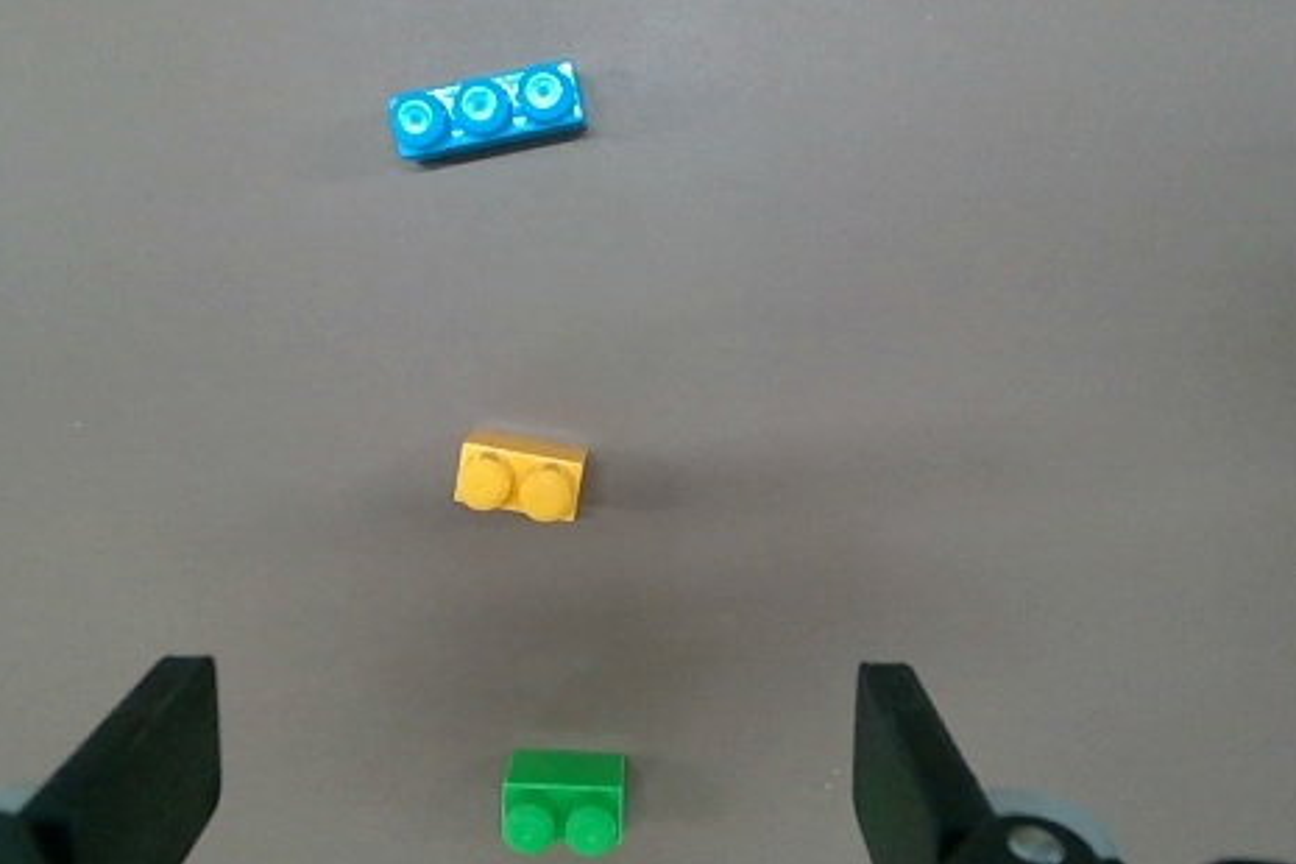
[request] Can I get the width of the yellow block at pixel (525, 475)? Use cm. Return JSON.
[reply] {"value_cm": 3.7}
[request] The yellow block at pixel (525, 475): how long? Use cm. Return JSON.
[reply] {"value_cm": 6.0}
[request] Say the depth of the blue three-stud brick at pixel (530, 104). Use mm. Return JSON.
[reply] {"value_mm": 534}
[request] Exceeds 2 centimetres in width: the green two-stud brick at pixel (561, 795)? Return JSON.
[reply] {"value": true}
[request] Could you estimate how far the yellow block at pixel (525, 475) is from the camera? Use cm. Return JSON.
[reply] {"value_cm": 54.8}
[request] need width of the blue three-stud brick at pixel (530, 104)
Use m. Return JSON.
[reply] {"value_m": 0.036}
